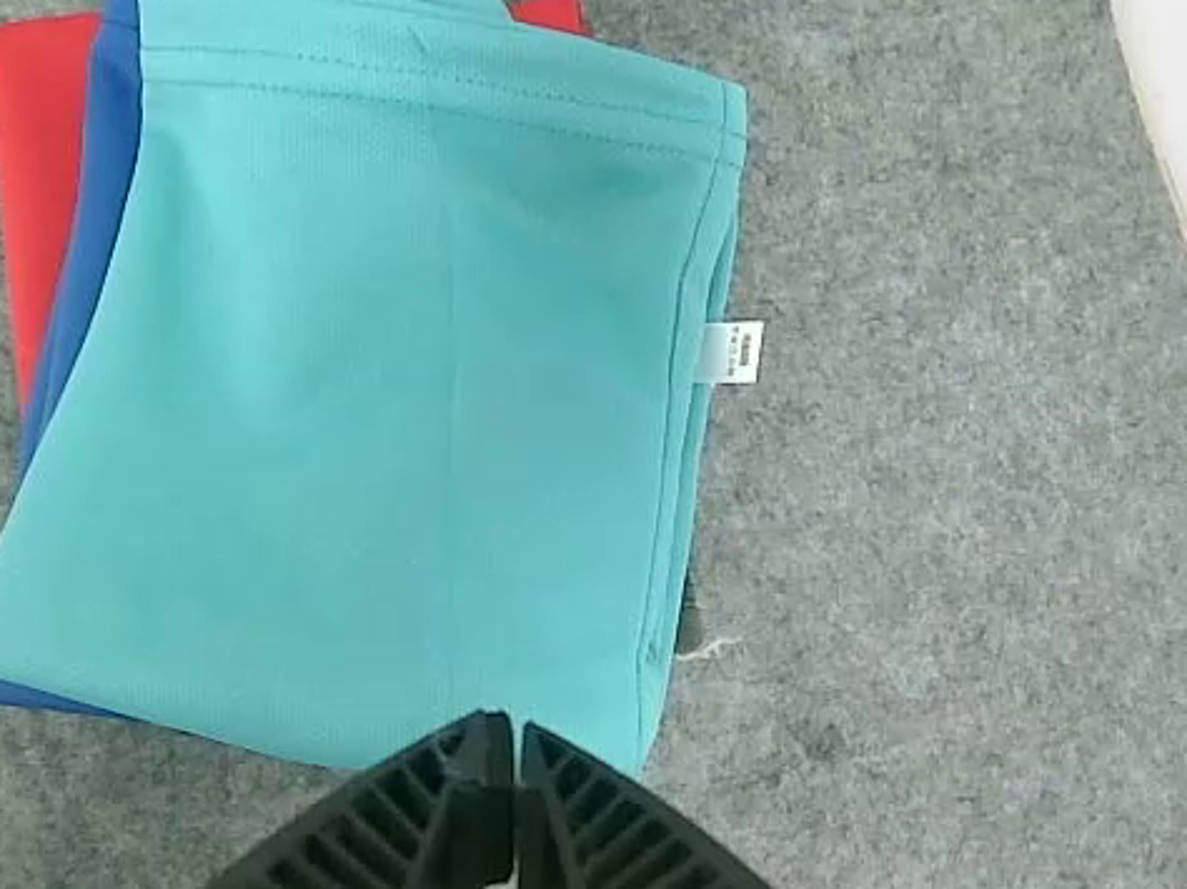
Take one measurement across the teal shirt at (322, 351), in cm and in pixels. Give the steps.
Actual size ≈ 14.7 cm
Edge pixels: (57, 299), (703, 426)
Size in the image = √((703 − 57)² + (426 − 299)²) = 658 px
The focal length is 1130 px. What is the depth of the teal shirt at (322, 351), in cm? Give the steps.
Depth = focal length × actual size / size in the image = 1130 × 14.7 / 658 = 25.2 cm
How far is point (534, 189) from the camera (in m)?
0.240
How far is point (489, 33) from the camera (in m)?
0.232
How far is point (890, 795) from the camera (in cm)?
35.5
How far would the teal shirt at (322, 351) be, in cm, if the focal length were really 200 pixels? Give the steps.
Depth = focal length × actual size / size in the image = 200 × 14.7 / 658 = 4.5 cm
